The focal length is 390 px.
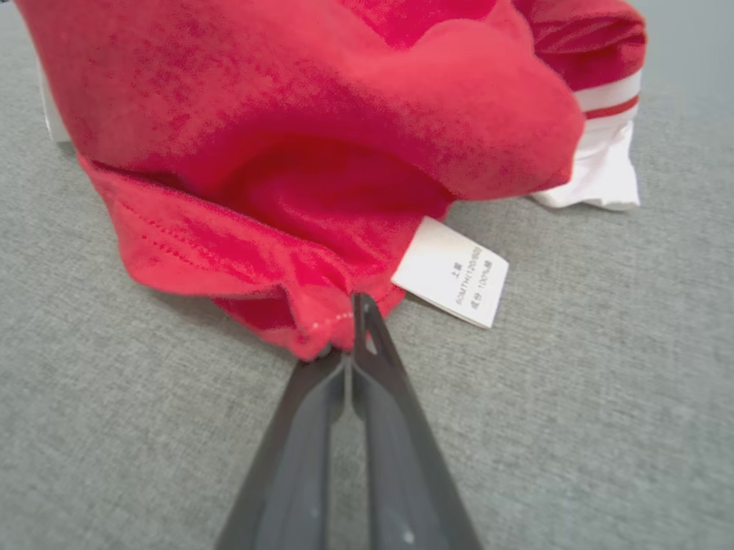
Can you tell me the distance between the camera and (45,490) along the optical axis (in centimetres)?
8.9

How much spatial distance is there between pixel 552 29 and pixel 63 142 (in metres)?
0.210

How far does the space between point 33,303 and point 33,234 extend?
0.034 m

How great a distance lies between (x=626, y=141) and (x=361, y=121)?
0.123 meters

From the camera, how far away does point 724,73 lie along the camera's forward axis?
256 millimetres

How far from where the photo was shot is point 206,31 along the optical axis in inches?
3.20

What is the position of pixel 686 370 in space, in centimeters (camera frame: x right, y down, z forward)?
(9.0, 2.7, 11.4)

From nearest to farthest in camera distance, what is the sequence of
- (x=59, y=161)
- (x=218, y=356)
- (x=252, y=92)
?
(x=252, y=92), (x=218, y=356), (x=59, y=161)

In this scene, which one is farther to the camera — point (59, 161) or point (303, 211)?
point (59, 161)

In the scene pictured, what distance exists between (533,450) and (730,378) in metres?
0.064

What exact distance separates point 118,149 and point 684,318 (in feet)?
0.580

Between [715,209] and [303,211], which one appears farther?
[715,209]

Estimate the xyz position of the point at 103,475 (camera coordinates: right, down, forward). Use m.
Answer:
(-0.067, 0.051, 0.091)

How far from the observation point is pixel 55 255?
0.424 ft

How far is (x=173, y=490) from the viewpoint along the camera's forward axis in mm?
90

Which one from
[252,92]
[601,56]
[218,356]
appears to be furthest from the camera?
[601,56]

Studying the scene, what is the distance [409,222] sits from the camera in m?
0.122

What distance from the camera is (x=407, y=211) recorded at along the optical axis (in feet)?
0.398

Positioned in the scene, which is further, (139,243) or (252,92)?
(139,243)

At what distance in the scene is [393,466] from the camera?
6.0 cm

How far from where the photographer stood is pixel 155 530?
8.5 cm

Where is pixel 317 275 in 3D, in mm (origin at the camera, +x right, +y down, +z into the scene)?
(-14, 0, 104)

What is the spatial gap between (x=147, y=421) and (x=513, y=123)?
120mm
